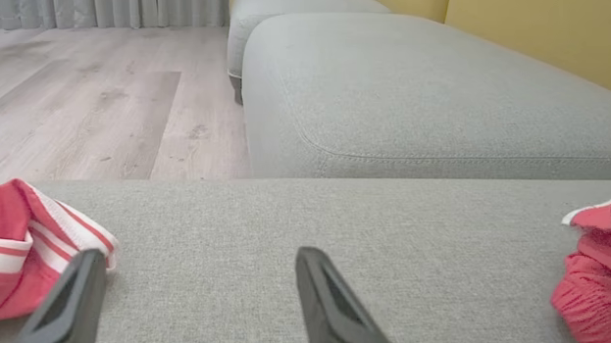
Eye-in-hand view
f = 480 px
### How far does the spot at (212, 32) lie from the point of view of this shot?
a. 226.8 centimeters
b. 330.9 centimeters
b

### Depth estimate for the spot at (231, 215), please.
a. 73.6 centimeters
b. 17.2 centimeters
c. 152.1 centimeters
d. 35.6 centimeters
d

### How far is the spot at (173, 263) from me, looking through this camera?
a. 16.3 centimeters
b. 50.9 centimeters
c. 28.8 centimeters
c

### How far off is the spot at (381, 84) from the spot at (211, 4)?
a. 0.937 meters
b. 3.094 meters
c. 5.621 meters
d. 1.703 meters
b

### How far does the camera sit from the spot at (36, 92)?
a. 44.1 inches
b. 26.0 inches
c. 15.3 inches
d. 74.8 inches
d

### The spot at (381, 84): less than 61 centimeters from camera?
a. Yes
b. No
b

